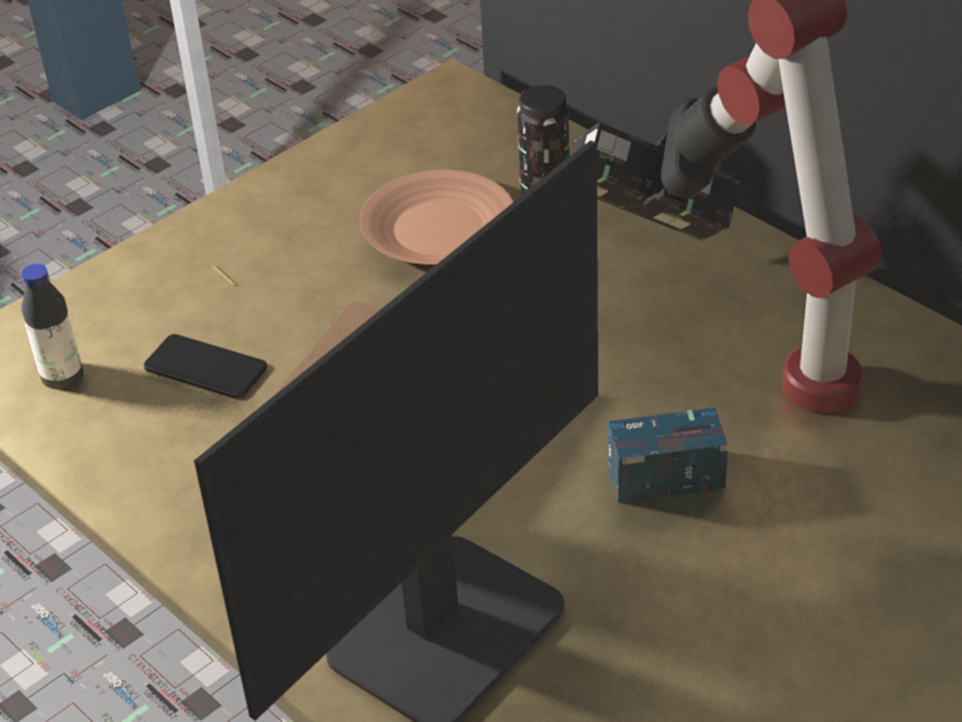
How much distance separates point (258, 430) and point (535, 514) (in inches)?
23.72

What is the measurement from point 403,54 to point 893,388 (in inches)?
98.55

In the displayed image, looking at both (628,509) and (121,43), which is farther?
(121,43)

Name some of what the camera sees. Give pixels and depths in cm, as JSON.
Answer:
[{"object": "box", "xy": [667, 454], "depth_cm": 197.7}]

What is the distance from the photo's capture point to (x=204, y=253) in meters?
2.394

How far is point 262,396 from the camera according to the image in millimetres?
2178

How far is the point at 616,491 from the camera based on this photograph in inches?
79.42

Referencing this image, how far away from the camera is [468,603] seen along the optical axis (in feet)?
6.250

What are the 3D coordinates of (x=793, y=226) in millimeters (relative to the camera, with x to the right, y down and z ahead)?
(426, -184, 2462)

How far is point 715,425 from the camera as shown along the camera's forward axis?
200.4 cm

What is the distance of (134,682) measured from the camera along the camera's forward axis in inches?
118.11

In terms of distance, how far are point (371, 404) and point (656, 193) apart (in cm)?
73.1

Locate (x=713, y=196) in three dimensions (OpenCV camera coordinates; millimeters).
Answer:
(288, -204, 2235)

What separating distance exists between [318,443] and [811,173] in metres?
0.687

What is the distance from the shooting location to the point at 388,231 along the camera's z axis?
2.398 m

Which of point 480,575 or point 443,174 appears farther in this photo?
point 443,174

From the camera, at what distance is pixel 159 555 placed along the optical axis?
1.991 meters

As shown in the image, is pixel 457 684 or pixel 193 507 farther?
pixel 193 507
